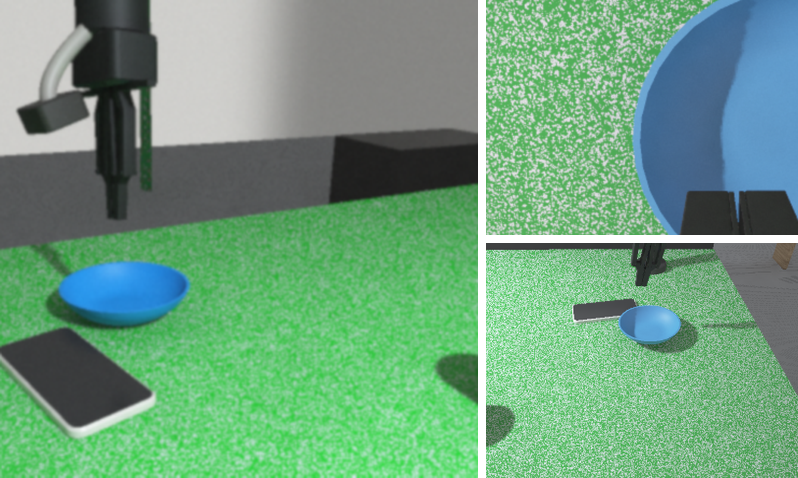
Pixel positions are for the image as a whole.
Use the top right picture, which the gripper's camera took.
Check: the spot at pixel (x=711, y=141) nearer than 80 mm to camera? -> nope
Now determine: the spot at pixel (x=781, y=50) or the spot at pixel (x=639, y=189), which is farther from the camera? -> the spot at pixel (x=639, y=189)
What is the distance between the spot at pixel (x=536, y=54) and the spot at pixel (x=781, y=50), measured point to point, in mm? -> approximately 113 mm
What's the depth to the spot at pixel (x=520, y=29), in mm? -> approximately 212 mm
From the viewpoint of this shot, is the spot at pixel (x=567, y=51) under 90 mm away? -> nope
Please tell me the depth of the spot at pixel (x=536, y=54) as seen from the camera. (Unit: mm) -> approximately 213 mm
